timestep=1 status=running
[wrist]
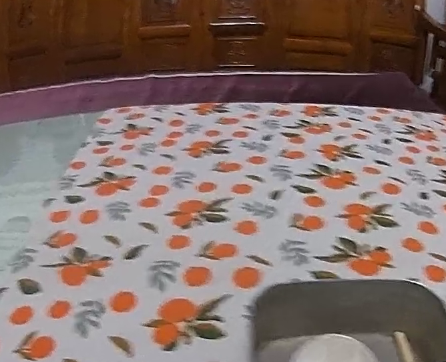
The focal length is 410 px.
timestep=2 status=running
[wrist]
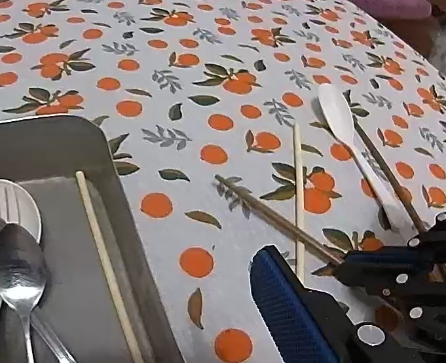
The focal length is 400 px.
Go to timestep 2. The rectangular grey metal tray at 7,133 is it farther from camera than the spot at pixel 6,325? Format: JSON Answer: {"value": true}
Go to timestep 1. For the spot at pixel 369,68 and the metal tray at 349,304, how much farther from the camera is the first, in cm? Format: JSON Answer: {"value_cm": 96.8}
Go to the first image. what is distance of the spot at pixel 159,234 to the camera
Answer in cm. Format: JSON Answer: {"value_cm": 37.5}
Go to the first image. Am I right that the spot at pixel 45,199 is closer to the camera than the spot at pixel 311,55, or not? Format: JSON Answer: {"value": true}
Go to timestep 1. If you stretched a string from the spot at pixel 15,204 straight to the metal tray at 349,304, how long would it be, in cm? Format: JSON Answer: {"value_cm": 38.2}
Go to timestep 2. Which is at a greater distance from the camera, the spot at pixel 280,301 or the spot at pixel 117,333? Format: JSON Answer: {"value": "spot at pixel 117,333"}
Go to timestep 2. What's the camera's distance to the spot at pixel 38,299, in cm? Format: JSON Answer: {"value_cm": 18.2}
